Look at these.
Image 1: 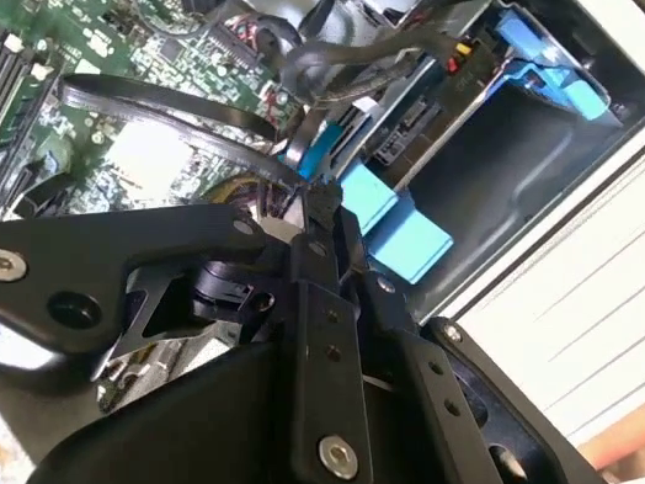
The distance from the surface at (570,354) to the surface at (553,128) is 249 millimeters.
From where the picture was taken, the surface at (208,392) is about 72 millimeters away.
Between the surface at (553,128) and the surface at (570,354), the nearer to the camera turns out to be the surface at (553,128).
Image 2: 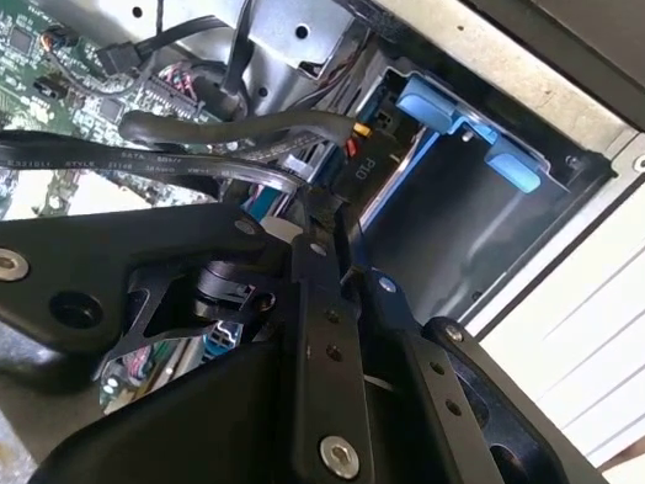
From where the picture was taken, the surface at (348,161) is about 146 millimeters away.
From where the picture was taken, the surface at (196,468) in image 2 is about 61 millimeters away.
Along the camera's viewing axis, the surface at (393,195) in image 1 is 193 millimeters out.
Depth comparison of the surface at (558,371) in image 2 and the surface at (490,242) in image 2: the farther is the surface at (558,371) in image 2.
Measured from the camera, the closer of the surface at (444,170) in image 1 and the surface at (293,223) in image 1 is the surface at (293,223) in image 1.
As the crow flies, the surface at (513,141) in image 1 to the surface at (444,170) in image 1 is 49 millimeters.
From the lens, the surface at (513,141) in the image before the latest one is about 248 millimeters away.
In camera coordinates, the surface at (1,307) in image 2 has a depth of 62 millimeters.
